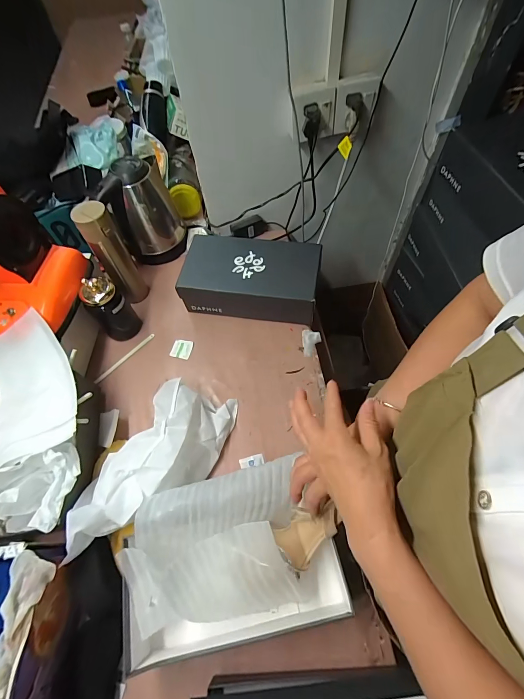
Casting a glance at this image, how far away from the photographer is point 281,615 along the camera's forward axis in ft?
1.589

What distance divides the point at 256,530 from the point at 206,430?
0.661 feet

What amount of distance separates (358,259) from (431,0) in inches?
23.76

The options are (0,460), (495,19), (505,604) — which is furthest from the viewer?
(495,19)

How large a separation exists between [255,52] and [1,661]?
1096mm

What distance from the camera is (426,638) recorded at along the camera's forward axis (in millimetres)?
242

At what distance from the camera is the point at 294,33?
1.859 ft

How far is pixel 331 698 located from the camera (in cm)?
37.4

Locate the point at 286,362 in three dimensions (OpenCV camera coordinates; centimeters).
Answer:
(5.3, 2.8, 68.7)

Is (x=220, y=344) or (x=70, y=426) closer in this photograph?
(x=70, y=426)

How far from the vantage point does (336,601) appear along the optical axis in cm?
48.7

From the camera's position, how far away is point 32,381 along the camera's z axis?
0.553 m

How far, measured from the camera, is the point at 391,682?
393mm

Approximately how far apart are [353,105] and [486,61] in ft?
0.839

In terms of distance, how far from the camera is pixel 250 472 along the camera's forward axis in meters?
0.478

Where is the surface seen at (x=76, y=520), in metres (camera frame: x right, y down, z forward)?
(-0.263, 0.243, 0.459)

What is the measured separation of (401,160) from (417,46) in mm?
249

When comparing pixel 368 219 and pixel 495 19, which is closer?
pixel 495 19

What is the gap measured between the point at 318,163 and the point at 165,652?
38.41 inches

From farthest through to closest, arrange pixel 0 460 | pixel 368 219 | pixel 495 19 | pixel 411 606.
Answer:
pixel 368 219 > pixel 495 19 > pixel 0 460 > pixel 411 606

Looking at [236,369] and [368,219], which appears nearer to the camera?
[236,369]

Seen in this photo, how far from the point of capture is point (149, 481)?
0.490 m

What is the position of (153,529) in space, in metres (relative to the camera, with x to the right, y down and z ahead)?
(-0.153, 0.254, 0.456)
